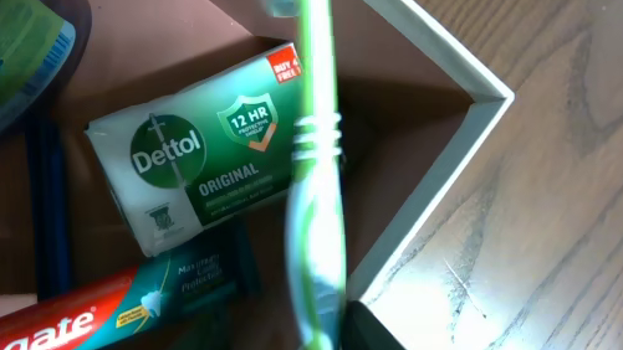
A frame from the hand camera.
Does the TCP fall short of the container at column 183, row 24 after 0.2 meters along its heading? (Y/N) N.
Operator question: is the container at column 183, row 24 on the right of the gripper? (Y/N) N.
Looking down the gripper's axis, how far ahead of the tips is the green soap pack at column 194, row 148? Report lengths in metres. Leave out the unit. 0.069
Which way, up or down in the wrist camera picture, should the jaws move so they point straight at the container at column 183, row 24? up
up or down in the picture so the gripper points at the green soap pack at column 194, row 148 up
